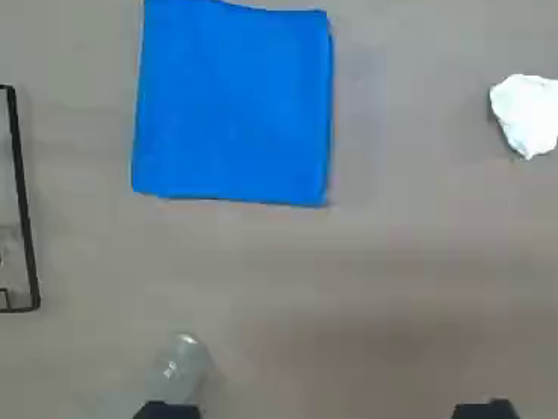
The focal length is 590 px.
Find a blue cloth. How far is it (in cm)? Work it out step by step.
Position in the image: (236, 97)
Edge pixels: (138, 91), (332, 105)
Size in the image = sqrt((332 - 138)^2 + (105 - 91)^2) = 195 px
Actual size ≈ 18.2 cm
Distance from the camera = focal length * actual size / size in the image = 590 * 18.2 / 195 = 55.1 cm
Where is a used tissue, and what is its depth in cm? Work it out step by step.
Position in the image: (531, 114)
Edge pixels: (528, 159), (533, 76)
Size in the image = sqrt((533 - 528)^2 + (159 - 76)^2) = 83 px
Actual size ≈ 7.9 cm
Distance from the camera = focal length * actual size / size in the image = 590 * 7.9 / 83 = 56.2 cm
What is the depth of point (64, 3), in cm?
56.7
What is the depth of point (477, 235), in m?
0.602
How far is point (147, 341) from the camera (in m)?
0.616
